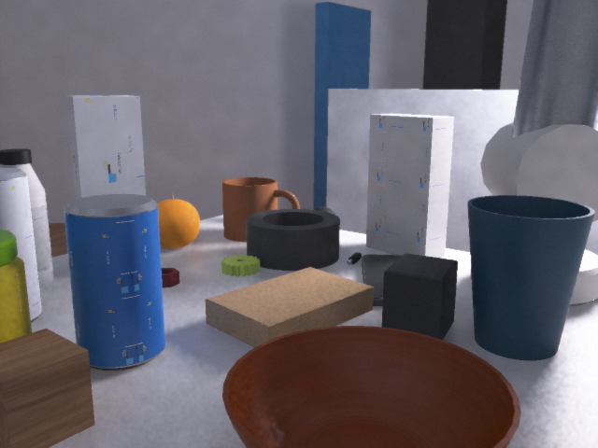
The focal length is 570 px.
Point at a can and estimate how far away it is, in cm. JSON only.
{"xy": [116, 279], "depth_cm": 40.4}
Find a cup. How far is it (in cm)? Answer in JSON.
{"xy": [524, 271], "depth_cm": 41.8}
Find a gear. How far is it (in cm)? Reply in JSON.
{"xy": [240, 265], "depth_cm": 63.3}
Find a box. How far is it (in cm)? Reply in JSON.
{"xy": [408, 183], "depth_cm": 68.4}
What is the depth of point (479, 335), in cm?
46.3
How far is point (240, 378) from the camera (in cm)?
32.9
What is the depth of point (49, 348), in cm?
34.6
